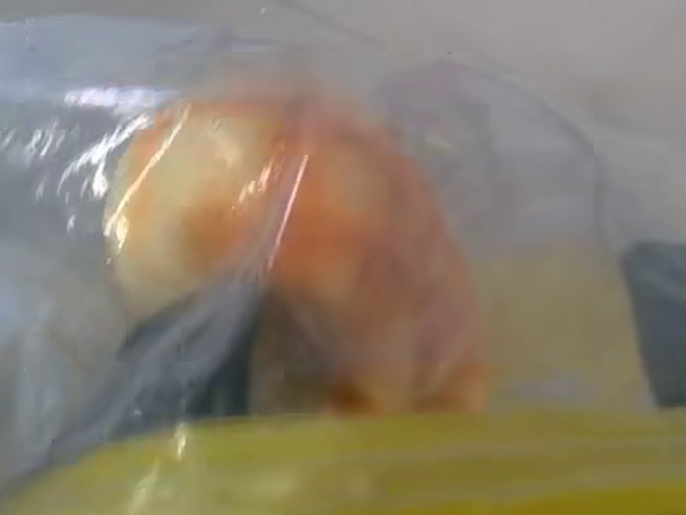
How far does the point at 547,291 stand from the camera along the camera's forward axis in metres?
0.163

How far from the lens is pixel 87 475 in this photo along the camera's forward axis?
7.8cm

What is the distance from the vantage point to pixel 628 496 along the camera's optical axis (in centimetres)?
7.2

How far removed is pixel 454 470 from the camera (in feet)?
0.256

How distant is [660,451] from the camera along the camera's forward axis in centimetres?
7.7

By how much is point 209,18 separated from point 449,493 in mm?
215

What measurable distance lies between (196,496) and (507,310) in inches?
3.99

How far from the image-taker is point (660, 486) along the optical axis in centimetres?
7.2

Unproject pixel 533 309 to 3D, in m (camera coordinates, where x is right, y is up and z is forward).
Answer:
(0.048, -0.013, 0.160)

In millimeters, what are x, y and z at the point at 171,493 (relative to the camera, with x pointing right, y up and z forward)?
(-20, -27, 77)

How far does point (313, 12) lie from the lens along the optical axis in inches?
9.39

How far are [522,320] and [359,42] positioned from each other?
119 millimetres

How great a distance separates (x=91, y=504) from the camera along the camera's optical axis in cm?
7.4
